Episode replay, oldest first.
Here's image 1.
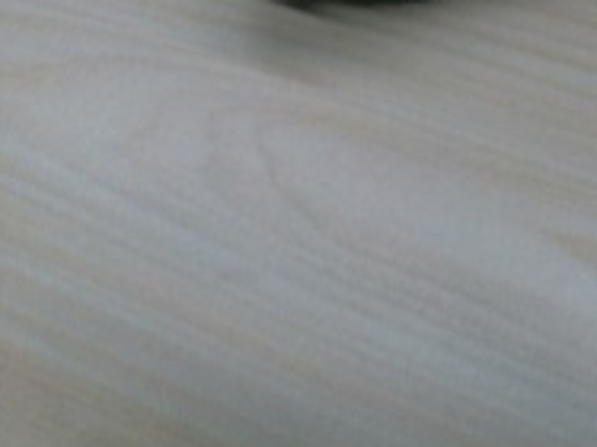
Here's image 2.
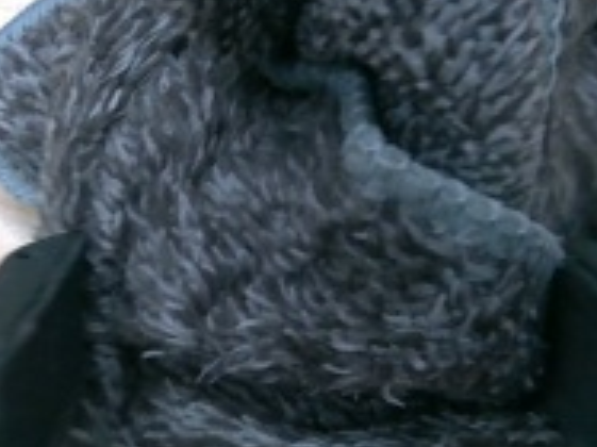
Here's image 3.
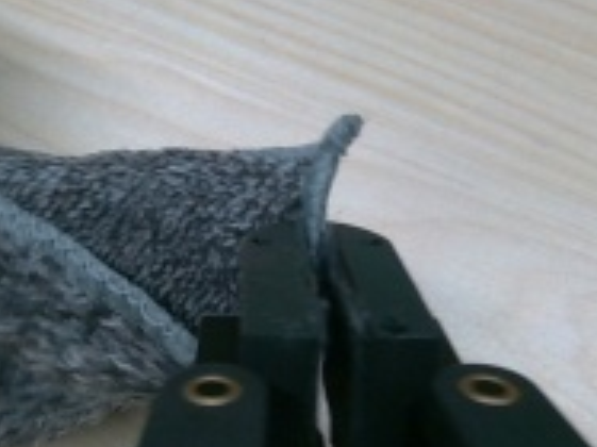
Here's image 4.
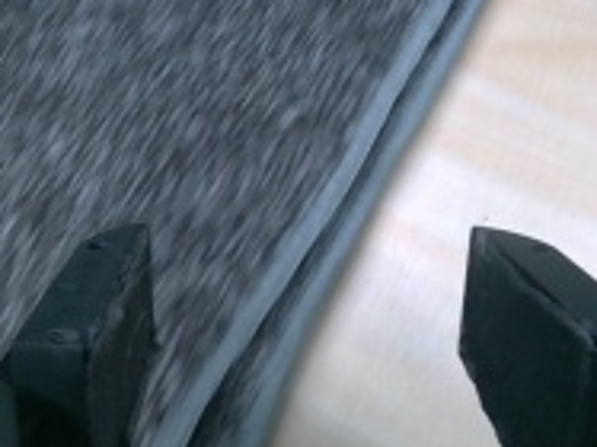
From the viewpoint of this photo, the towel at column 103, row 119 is 6.6 inches away.
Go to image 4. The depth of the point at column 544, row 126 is 6.8 inches.
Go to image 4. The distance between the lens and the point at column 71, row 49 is 7.1 inches.
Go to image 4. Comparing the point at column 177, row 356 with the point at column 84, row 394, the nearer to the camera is the point at column 84, row 394.
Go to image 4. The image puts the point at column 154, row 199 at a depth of 6.1 inches.
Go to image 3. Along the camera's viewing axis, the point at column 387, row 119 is 7.8 inches out.
